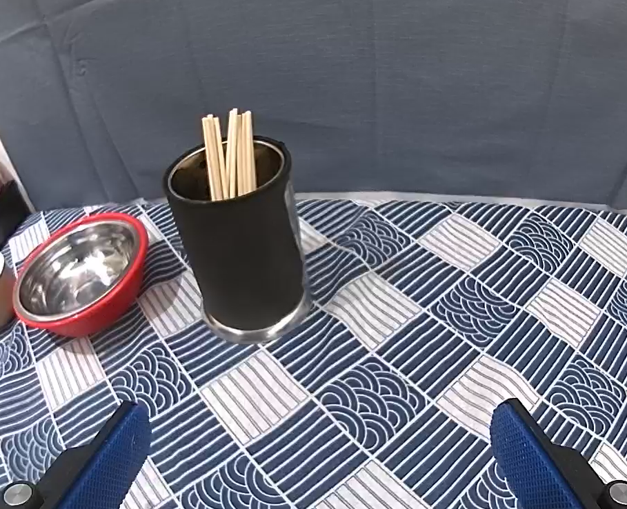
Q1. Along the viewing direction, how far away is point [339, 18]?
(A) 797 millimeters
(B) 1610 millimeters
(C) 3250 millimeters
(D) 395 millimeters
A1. (D)

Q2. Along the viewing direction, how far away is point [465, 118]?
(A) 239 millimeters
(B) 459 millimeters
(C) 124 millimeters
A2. (B)

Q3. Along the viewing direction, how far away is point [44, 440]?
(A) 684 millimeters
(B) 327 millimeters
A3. (B)

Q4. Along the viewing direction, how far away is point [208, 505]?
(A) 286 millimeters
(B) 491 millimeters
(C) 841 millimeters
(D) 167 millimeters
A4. (A)

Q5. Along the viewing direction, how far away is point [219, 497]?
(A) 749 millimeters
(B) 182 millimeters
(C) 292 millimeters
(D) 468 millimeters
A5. (C)

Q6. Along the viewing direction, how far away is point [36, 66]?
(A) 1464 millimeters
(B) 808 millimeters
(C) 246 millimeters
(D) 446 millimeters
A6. (D)

